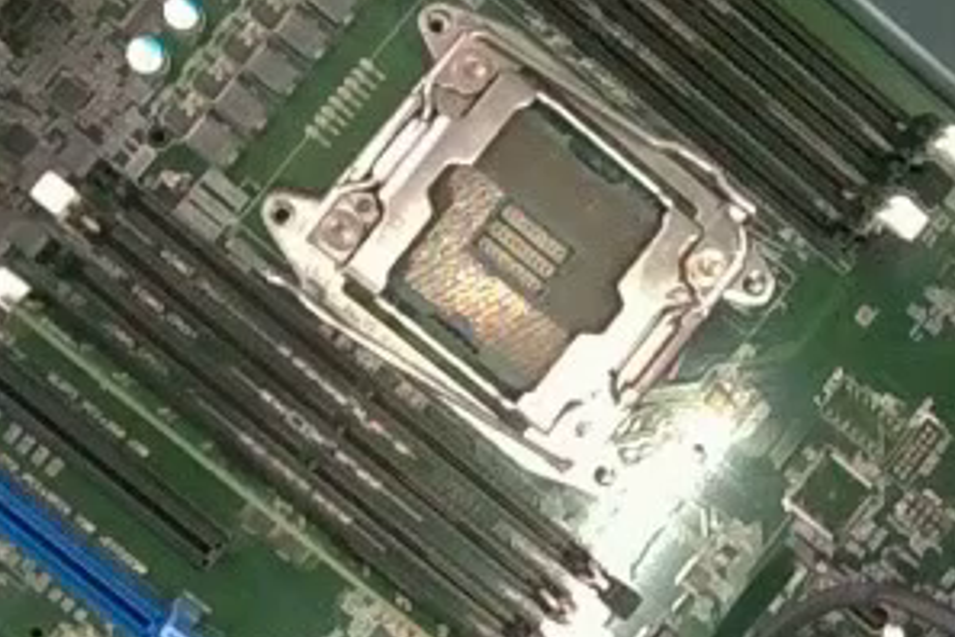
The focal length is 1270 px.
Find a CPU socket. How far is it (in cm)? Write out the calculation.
Pixel: (532, 252)
Opposite edges: (374, 138), (674, 355)
Size in pixels = √((674 - 374)² + (355 - 138)²) = 370 px
Actual size ≈ 8.3 cm
Distance = focal length × actual size / size in pixels = 1270 × 8.3 / 370 = 28.5 cm
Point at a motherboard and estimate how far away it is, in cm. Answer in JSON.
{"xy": [352, 246], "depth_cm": 28.2}
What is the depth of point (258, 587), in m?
0.28
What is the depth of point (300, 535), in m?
0.28
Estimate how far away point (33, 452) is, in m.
0.28
